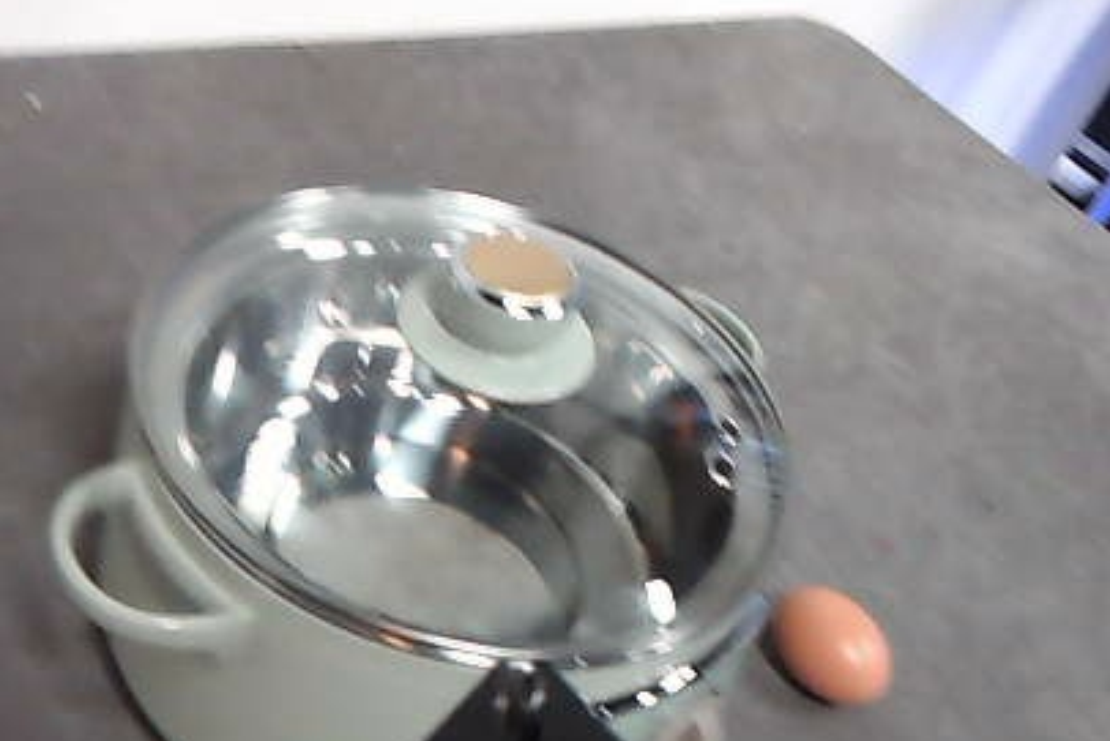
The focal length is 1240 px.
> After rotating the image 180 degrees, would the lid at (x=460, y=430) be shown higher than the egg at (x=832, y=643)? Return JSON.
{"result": "no"}
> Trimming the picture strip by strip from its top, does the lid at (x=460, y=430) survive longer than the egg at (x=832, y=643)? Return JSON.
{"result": "no"}
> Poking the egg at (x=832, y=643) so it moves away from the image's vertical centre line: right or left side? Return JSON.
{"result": "left"}
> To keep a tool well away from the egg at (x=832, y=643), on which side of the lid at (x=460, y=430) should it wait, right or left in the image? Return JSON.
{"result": "left"}
